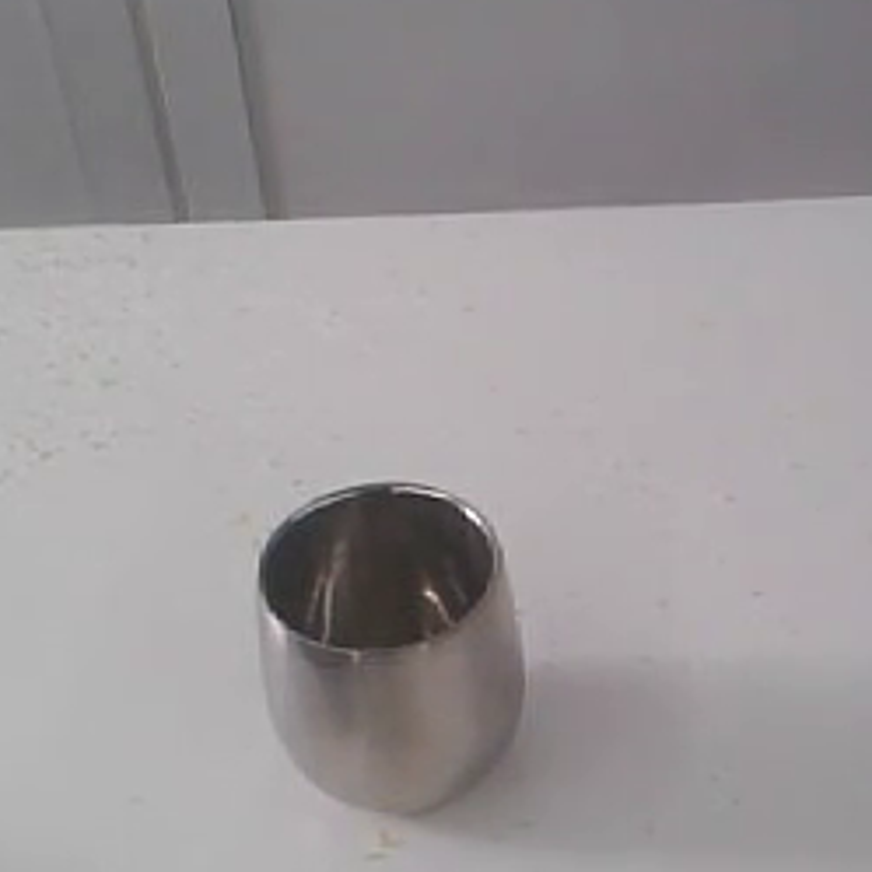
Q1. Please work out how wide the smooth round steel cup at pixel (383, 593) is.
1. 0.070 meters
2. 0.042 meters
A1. 1

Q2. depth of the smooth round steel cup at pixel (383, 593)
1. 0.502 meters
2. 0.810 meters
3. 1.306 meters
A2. 1

